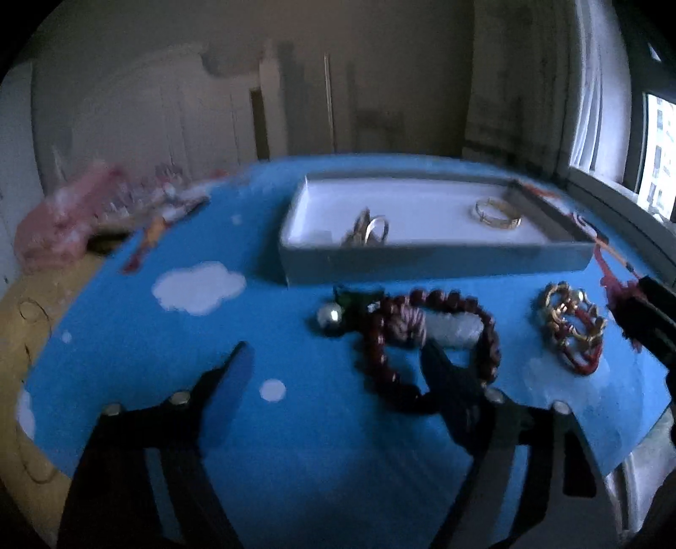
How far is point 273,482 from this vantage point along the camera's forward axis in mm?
83

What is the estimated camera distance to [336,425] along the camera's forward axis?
105 mm

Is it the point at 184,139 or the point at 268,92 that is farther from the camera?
the point at 184,139

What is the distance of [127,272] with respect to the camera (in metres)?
0.215

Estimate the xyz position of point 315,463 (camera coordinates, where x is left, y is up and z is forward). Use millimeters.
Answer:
(9, -79, 90)

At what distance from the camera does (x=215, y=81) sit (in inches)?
27.82

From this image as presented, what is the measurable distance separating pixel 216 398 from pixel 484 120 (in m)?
0.878

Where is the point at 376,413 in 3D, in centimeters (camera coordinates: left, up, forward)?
(-1.8, -6.3, 10.9)

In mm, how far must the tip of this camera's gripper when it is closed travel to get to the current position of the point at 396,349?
34

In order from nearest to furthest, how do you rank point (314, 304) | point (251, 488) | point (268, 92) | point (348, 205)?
point (251, 488)
point (314, 304)
point (348, 205)
point (268, 92)

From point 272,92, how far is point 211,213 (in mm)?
726

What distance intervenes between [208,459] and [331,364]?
3.20 inches

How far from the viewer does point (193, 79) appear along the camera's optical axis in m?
0.683

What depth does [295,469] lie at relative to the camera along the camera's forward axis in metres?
0.088

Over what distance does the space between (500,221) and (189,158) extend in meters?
1.123

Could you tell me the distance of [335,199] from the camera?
298 millimetres

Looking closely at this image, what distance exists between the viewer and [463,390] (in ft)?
0.241

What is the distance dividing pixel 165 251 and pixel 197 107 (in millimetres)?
912

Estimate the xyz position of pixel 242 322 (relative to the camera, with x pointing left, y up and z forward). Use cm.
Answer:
(6.1, -2.9, 15.8)

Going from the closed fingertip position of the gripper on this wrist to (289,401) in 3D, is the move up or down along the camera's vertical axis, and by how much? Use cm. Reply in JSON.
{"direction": "down", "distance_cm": 2.5}

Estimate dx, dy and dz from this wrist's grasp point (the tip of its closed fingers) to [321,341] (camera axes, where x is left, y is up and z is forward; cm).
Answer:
(0.9, -0.1, 1.4)

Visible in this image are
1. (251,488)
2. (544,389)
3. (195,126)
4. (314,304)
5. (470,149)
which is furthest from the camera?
(195,126)

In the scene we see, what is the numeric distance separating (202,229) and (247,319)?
0.174 meters

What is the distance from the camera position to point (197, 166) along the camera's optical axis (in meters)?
0.916

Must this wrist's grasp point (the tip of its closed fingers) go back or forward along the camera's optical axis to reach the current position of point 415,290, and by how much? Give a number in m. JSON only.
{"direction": "forward", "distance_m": 0.030}

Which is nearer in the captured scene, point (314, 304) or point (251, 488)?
point (251, 488)

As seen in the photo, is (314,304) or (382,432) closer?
(382,432)
